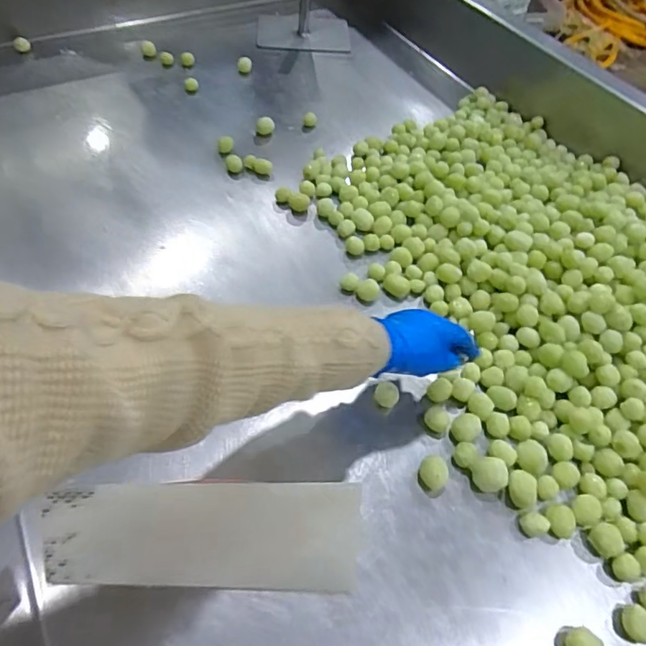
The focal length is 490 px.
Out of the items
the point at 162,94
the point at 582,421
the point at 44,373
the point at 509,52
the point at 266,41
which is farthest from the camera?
the point at 509,52

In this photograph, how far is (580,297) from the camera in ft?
2.155

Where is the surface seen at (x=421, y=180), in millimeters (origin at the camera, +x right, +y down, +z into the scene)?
(162, -239, 790)

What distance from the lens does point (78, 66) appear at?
0.938m

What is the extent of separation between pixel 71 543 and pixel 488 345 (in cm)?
51.1

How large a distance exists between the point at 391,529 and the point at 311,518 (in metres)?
0.106

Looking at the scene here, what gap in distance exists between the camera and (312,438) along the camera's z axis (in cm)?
58.8

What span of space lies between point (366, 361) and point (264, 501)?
6.37 inches

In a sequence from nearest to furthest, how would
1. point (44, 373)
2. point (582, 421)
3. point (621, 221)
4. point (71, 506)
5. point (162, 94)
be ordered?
point (44, 373), point (71, 506), point (582, 421), point (621, 221), point (162, 94)

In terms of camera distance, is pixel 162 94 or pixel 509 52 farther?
pixel 509 52

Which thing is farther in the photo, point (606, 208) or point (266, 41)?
point (266, 41)

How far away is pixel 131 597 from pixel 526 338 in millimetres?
530

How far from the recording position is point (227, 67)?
96.7 centimetres

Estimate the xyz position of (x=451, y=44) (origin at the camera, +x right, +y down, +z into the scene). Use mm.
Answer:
(360, -780, 1286)

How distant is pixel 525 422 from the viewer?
59.9 cm

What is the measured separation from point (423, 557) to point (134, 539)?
0.937ft

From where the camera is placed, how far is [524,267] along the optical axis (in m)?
0.682

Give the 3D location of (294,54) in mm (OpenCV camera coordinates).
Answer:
(-66, -617, 1054)

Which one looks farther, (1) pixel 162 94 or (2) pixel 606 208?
(1) pixel 162 94

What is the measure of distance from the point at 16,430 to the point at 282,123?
815mm

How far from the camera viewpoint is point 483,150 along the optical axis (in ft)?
2.817

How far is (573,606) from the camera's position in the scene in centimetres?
52.9

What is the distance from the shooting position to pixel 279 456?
0.575m
